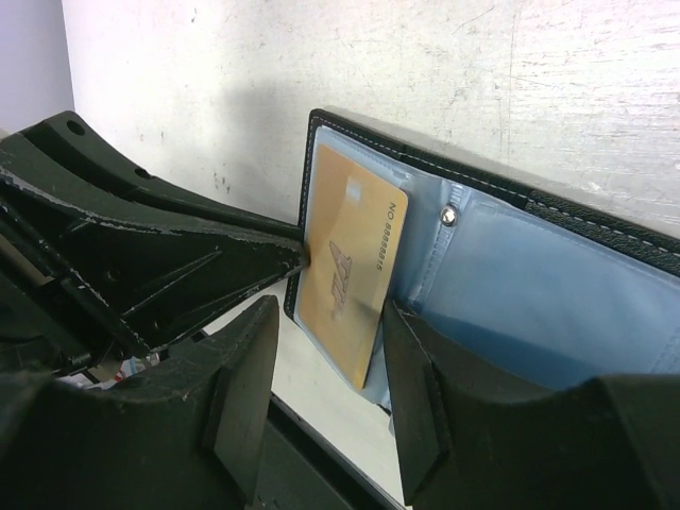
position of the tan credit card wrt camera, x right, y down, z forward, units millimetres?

7, -13, 152

